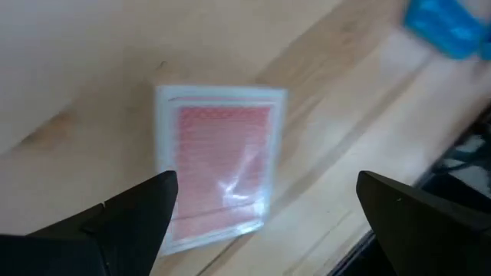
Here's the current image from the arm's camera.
1. Does the end effector need a leftward or rightward shift to align with the pink-backed card pack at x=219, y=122? Tell me briefly.
Hmm, left.
2. Along the tool's pointing axis, how far past the tip is the pink-backed card pack? Tell me briefly.
3.7 centimetres in the pointing direction.
